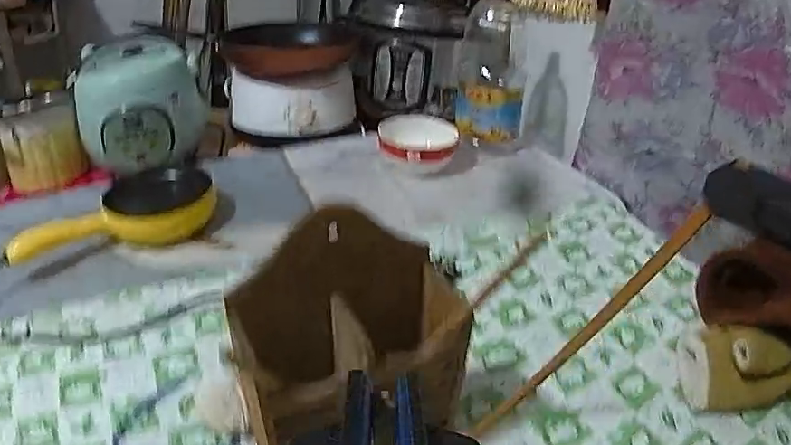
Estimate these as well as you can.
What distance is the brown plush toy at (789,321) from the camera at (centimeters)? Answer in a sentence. Relative to the camera, the brown plush toy at (789,321) sits at a depth of 38.2 cm.
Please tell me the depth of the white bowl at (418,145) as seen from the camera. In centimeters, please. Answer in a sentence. The white bowl at (418,145) has a depth from the camera of 78.8 cm.
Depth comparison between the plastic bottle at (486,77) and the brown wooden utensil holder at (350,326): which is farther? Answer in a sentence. Of the plastic bottle at (486,77) and the brown wooden utensil holder at (350,326), the one sitting further away is the plastic bottle.
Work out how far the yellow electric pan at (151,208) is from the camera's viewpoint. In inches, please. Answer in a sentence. The estimated depth of the yellow electric pan at (151,208) from the camera is 25.0 in.
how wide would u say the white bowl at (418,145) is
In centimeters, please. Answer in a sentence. Edge to edge, the white bowl at (418,145) spans 11.6 cm.
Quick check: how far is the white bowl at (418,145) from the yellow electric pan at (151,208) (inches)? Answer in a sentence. The white bowl at (418,145) and the yellow electric pan at (151,208) are 14.9 in apart.
